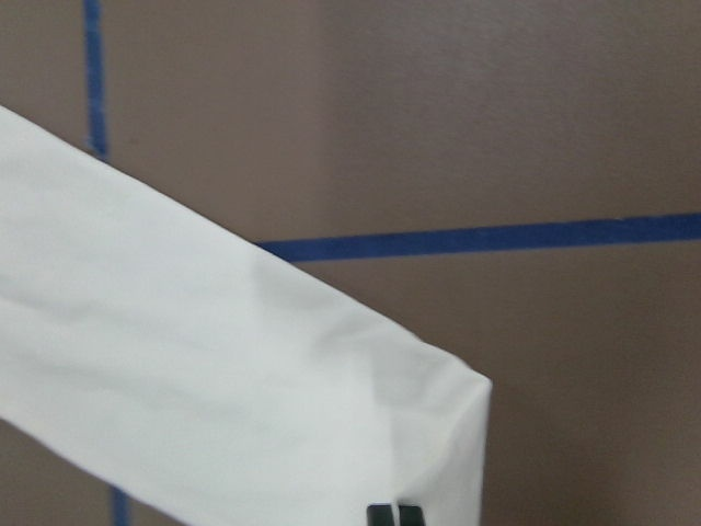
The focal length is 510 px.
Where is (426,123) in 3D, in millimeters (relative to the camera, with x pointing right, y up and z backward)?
(31, 58, -211)

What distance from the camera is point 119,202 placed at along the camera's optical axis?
0.241 meters

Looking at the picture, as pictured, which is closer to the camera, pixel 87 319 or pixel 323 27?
pixel 323 27

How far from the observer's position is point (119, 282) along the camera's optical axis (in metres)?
0.239

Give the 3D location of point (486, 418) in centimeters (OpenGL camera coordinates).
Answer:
(5.5, -6.4, -20.5)

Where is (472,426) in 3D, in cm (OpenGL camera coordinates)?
(4.8, -6.6, -20.1)

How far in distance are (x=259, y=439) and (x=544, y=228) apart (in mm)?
151

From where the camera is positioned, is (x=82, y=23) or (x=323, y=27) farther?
(x=82, y=23)

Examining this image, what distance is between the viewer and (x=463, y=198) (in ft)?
0.682

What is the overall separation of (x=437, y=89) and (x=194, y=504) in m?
0.213

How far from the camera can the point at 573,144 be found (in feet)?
0.651

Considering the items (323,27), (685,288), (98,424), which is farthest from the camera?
(98,424)

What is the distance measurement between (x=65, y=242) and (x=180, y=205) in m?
0.064

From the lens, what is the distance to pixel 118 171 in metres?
0.243

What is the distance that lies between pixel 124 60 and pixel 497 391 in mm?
228

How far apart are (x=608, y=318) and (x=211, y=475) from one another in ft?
0.598

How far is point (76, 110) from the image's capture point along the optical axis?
249 millimetres

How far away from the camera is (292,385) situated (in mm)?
219

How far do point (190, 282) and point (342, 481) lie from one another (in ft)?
0.362

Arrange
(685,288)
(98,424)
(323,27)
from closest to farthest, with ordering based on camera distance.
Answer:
(685,288), (323,27), (98,424)

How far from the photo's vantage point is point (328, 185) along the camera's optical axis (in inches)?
8.69

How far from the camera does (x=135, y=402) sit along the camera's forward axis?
238 mm

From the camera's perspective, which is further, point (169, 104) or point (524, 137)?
point (169, 104)
